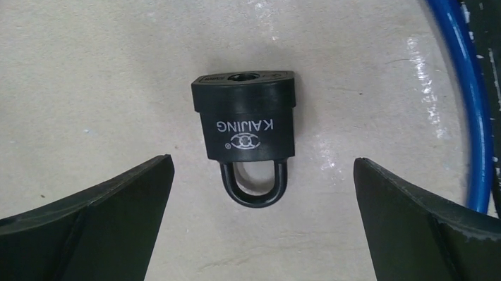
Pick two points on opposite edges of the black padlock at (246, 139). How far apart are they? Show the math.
Real span ≈ 5.0 cm
Edges: (206, 143), (294, 136)
Span in pixels = √((294 - 206)² + (143 - 136)²) = 88 px
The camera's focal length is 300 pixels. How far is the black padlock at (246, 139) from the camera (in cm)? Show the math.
Depth = focal length · real span / span in pixels = 300 · 5.0 / 88 = 17.0 cm
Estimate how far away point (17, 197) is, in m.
0.223
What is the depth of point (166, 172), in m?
0.139
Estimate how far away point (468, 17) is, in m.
0.163
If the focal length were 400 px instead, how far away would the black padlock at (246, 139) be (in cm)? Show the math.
Depth = focal length · real span / span in pixels = 400 · 5.0 / 88 = 22.7 cm
